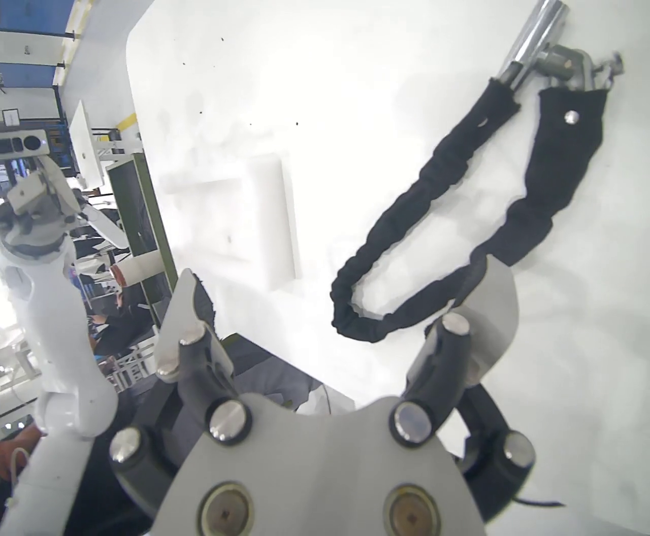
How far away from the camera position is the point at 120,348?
232.8 centimetres

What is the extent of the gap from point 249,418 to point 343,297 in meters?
0.203

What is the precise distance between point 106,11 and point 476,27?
3.848m

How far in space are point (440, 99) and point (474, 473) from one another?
0.674 feet

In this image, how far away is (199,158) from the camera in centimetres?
38.7

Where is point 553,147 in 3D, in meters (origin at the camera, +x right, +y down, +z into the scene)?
(0.133, -0.064, 0.132)

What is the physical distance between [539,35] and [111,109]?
3953 millimetres

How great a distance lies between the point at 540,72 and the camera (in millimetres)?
127

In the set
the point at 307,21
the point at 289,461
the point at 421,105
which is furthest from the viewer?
the point at 307,21

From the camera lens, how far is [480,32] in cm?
14.2

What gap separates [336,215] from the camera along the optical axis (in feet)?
0.834

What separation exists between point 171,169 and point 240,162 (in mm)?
291

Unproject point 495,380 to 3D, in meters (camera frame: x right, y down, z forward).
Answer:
(0.149, 0.106, 0.203)

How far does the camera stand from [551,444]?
0.183m

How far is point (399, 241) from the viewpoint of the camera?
221mm

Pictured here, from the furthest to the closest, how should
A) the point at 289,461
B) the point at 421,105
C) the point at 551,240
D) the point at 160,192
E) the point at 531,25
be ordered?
the point at 160,192
the point at 421,105
the point at 551,240
the point at 531,25
the point at 289,461

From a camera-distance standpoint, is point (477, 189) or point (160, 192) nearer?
point (477, 189)

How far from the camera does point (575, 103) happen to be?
4.75 inches

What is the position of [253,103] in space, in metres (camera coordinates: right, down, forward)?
(-0.083, -0.182, 0.282)

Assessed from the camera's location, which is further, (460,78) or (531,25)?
(460,78)

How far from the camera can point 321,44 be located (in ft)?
0.691

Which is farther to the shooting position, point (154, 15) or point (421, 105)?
point (154, 15)

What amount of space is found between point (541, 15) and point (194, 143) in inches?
16.81
